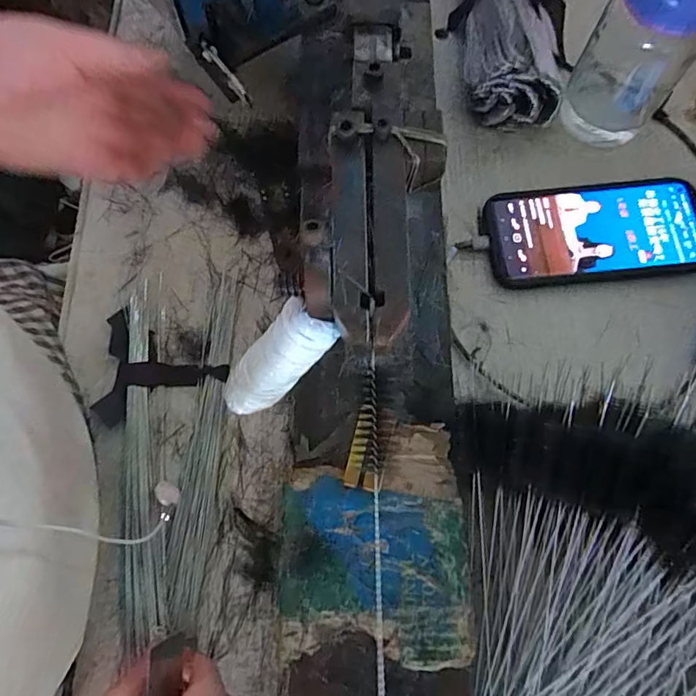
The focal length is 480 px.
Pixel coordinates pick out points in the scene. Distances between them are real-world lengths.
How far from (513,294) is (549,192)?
0.288 ft

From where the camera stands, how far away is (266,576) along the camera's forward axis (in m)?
0.316

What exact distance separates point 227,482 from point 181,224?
0.207 m

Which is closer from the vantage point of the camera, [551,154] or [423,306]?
[423,306]

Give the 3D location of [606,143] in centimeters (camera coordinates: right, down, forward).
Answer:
(21.1, -16.6, 38.8)

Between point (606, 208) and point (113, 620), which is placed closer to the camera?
point (113, 620)

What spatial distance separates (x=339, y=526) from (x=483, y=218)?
25.3 cm

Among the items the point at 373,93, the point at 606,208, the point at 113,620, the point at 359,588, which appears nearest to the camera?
the point at 373,93

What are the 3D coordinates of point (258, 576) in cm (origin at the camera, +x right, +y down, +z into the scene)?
(-5.8, 15.0, 31.6)

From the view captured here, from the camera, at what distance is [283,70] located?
1.285ft

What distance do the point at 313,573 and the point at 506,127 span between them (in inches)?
14.56

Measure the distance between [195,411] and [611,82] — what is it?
0.408 metres

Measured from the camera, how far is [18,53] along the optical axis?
0.260 meters

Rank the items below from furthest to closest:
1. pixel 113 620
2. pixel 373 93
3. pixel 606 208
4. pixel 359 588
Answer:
1. pixel 606 208
2. pixel 113 620
3. pixel 359 588
4. pixel 373 93

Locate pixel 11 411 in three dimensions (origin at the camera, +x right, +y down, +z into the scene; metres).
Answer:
(-0.157, 0.030, 0.230)

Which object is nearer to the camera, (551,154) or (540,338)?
(540,338)

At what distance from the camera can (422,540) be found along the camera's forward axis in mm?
276

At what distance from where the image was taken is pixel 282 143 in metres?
0.408

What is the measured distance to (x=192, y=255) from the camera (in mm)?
387

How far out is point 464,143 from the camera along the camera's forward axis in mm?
402

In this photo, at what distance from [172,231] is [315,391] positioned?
190 mm

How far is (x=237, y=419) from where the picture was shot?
34.7 centimetres

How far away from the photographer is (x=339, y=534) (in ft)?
0.913
